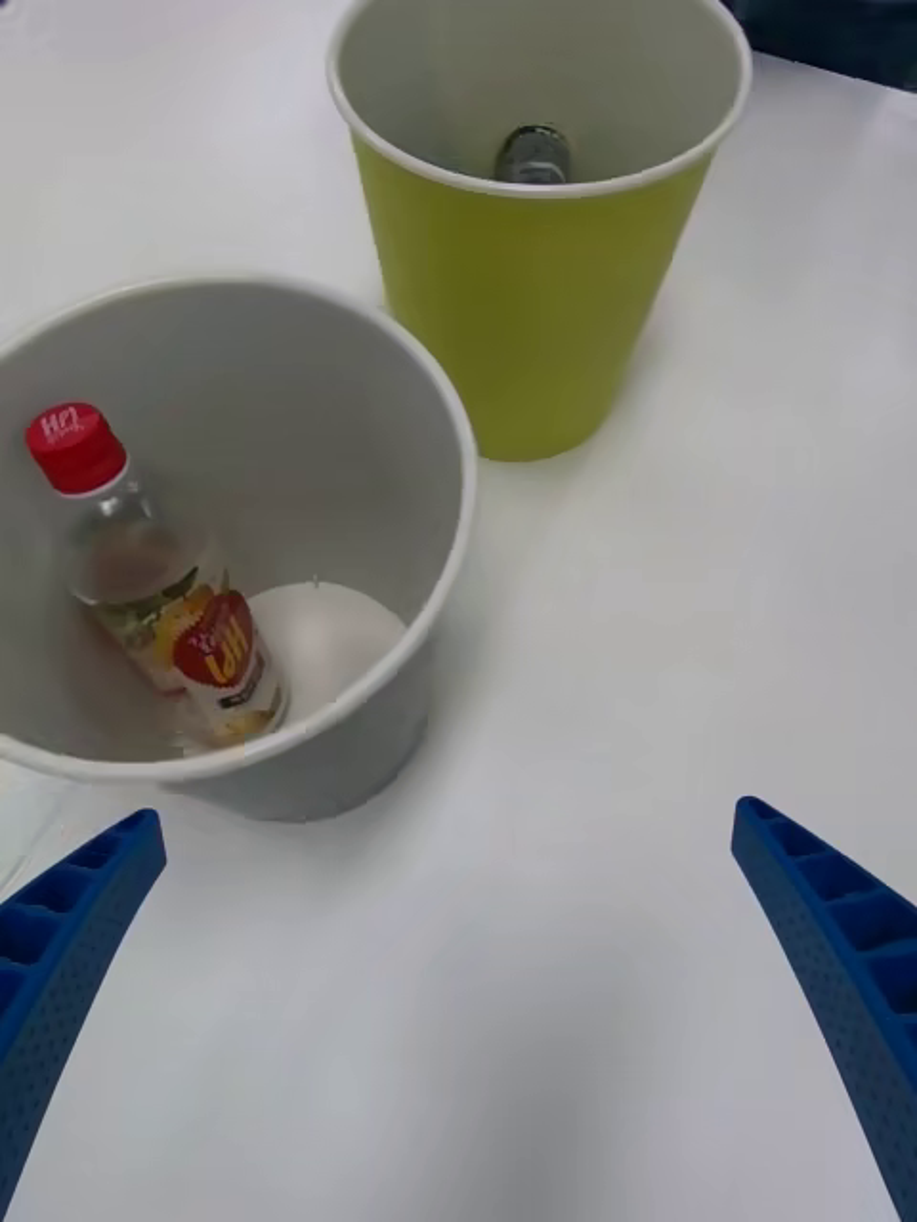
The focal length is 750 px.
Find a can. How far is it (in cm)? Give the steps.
Position in the image: (533, 155)
Edges: (497, 154), (568, 154)
Size in pixels = 568 - 497 = 71 px
True size: about 4.4 cm
Depth = focal length * true size / size in pixels = 750 * 4.4 / 71 = 46.5 cm
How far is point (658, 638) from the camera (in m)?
0.471
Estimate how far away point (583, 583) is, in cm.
49.0
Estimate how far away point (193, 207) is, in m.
0.623
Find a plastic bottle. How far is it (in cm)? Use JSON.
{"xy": [165, 594], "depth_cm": 31.6}
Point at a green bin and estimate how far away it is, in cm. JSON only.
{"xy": [545, 314], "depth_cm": 39.8}
